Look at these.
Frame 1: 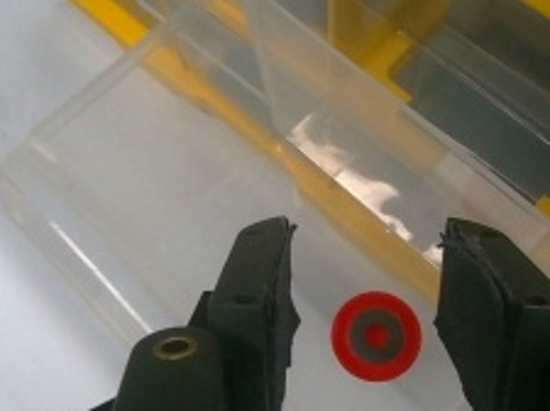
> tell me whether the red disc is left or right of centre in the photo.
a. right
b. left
a. right
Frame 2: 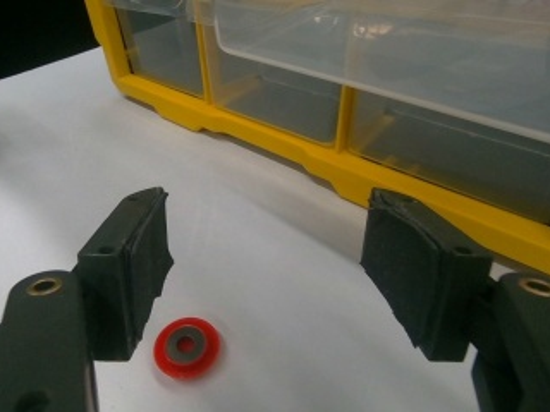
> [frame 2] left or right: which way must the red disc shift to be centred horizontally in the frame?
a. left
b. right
b. right
